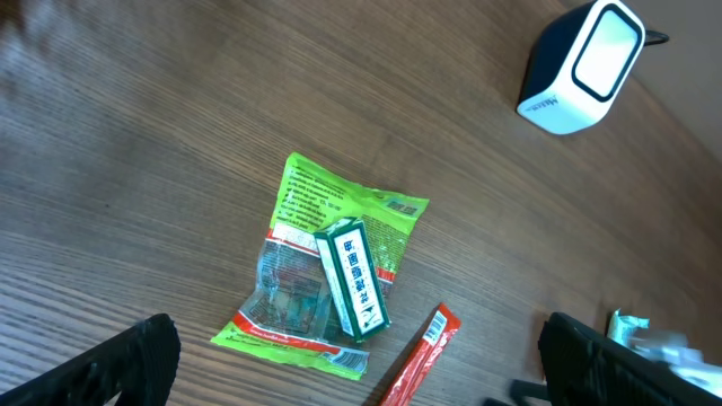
[INFO] the green packet at pixel (284, 328) left/right of gripper: left
[INFO] wrist-cam TCP alignment to the white barcode scanner (centimetres; positive means left and down): (-23.0, -4.8)
[INFO] L/R of the green box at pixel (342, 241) w.r.t. gripper: left
[INFO] the green box forward distance from tips along the gripper's axis (centimetres): 17.2
